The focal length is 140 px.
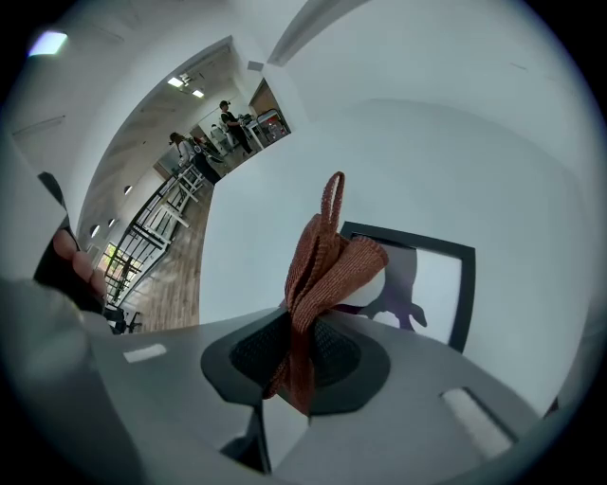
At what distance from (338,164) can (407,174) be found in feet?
0.46

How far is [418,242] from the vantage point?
0.398ft

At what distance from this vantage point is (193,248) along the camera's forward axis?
2.00 m

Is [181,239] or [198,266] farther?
[181,239]

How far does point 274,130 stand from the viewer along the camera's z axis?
2.17 m

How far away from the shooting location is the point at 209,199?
9.406 ft

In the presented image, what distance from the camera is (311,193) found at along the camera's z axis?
0.26 metres

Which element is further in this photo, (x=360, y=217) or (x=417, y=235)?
(x=360, y=217)

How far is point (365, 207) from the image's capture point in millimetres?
192

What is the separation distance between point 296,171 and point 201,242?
89.12 inches

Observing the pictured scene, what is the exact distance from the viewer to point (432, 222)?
0.460 feet

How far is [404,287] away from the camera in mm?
108

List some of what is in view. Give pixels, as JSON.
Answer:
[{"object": "rust-brown knitted cloth", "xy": [322, 269]}]

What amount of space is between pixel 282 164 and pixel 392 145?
11.70 inches

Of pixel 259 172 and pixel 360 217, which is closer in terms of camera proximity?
pixel 360 217

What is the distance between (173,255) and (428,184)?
3.47 metres

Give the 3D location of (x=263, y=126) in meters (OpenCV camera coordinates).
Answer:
(-0.808, -2.286, 2.419)

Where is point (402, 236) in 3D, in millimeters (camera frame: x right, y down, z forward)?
(104, -3, 132)
